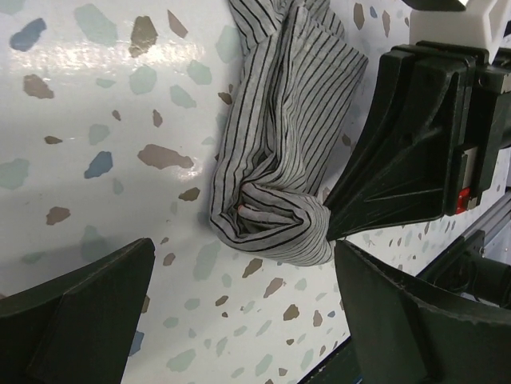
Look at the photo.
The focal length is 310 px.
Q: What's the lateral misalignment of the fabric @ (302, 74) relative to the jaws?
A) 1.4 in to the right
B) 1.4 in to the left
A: A
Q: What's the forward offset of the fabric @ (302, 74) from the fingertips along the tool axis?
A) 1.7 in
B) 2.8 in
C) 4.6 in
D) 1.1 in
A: C
